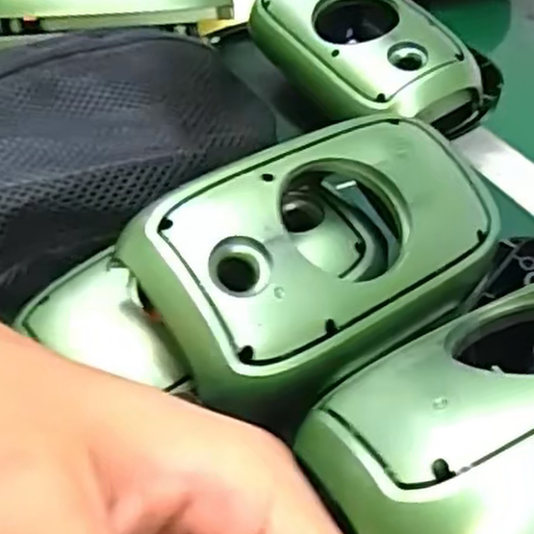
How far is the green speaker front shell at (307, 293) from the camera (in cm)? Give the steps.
Edge pixels: (177, 358), (455, 153)
True size ≈ 13.6 cm
Apparent size = √((455 - 177)² + (358 - 153)²) = 345 px
Focal length ≈ 740 px
Distance = focal length × true size / apparent size = 740 × 13.6 / 345 = 29.2 cm
